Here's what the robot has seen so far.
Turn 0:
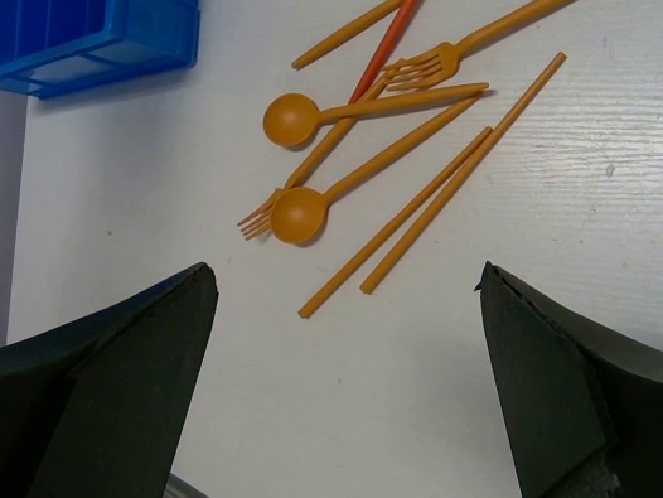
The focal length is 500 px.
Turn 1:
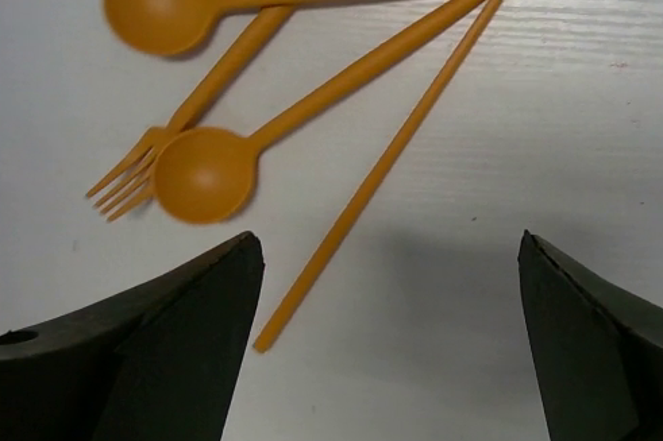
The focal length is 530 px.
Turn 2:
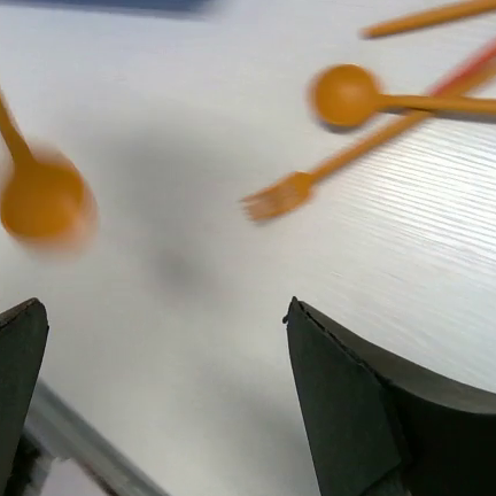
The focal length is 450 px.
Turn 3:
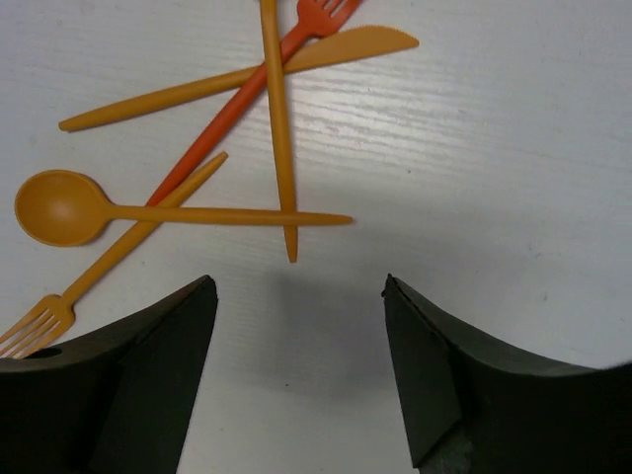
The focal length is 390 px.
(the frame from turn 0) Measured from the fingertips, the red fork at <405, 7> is 232 millimeters away.
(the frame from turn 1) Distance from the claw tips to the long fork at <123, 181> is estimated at 158 millimeters.
